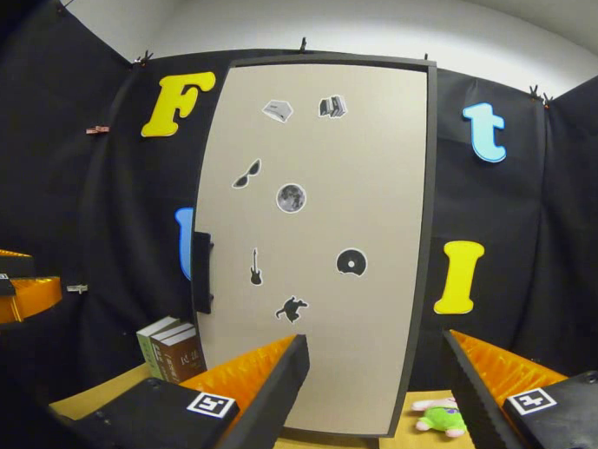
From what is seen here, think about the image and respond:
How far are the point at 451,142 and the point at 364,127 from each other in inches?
27.74

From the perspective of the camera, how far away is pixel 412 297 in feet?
1.26

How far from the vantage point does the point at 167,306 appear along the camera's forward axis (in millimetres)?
955

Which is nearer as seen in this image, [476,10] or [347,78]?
[347,78]

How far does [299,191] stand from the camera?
0.43 meters

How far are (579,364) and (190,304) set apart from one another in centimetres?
143.4

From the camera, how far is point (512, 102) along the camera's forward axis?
0.84 metres

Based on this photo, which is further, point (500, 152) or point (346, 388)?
point (500, 152)

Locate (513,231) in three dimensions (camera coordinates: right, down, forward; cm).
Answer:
(82.2, 4.2, 84.6)

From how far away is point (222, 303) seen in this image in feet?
1.51

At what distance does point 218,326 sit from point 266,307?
0.371 feet

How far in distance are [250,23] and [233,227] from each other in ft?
3.97

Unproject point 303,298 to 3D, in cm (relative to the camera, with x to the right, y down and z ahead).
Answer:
(0.3, 13.2, 42.7)

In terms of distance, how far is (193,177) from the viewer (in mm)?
949

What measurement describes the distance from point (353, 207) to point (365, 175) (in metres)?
0.06

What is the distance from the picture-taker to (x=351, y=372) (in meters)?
0.41

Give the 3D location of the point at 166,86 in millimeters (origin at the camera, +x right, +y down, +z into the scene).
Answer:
(-614, -631, 956)

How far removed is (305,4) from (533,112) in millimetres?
1290

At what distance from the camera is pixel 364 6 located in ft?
3.23

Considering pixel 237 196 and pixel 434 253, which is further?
pixel 434 253

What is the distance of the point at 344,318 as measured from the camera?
0.41 m
